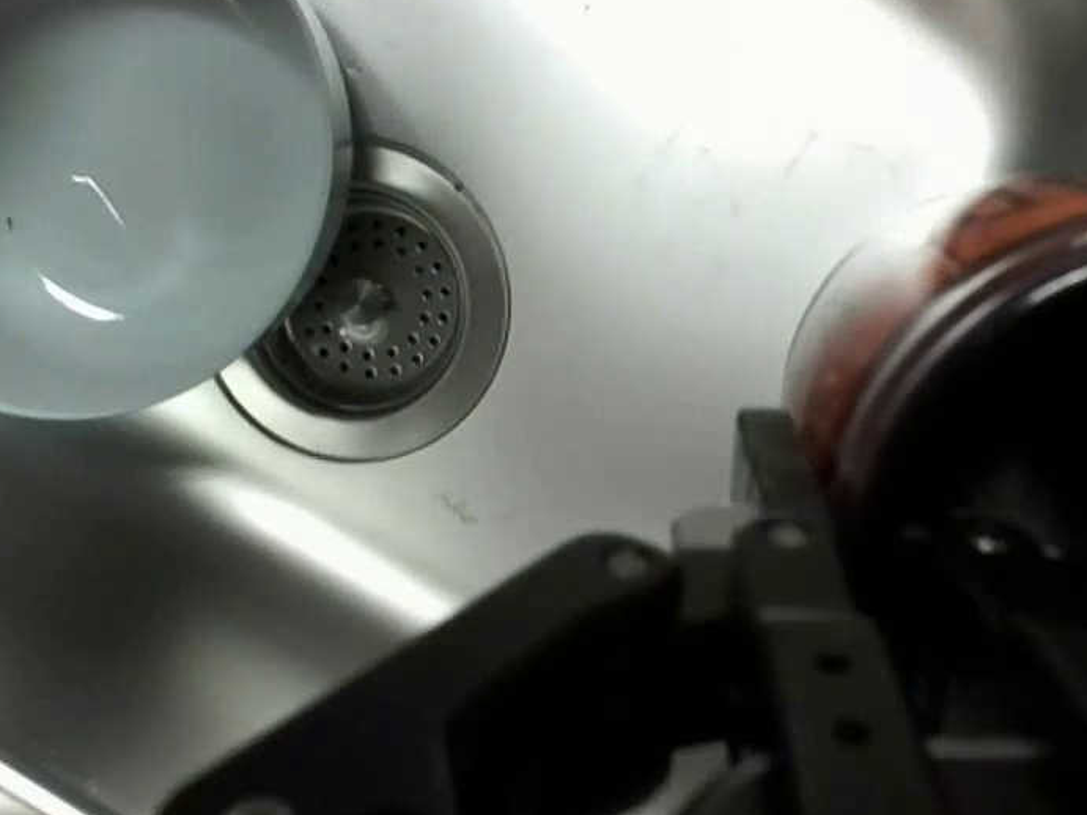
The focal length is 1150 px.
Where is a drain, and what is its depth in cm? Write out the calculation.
Position in the image: (365, 375)
Endpoints: (311, 451), (468, 195)
Span in the image = √((468 − 311)² + (451 − 195)²) = 300 px
Real span ≈ 10.9 cm
Depth = focal length × real span ÷ span in the image = 1150 × 10.9 ÷ 300 = 41.8 cm
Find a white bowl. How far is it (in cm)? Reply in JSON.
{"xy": [65, 99], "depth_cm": 41.1}
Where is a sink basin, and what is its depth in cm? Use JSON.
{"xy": [722, 29], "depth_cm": 38.5}
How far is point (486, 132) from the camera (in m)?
0.40
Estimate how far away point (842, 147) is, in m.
0.38
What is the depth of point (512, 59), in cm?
39.5
